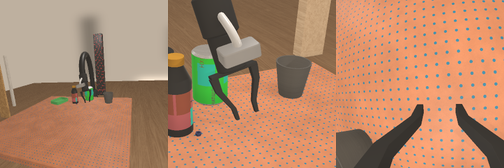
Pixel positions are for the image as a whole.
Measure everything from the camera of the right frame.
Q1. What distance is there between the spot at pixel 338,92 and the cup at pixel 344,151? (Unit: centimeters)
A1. Somewhere around 13.1 cm.

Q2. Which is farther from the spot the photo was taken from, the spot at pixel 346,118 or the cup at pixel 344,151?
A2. It would be the spot at pixel 346,118.

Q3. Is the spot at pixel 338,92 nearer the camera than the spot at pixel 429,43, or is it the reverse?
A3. The spot at pixel 429,43 is the nearer one.

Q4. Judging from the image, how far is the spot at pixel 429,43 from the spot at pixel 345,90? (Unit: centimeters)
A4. Close to 17.5 cm.

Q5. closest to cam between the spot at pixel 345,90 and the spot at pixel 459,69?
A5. That would be the spot at pixel 459,69.

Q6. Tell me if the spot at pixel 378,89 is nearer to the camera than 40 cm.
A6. yep

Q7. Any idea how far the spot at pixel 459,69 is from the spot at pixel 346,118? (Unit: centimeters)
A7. About 21.9 cm.

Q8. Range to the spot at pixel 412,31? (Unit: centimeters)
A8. It's 16.0 cm away.

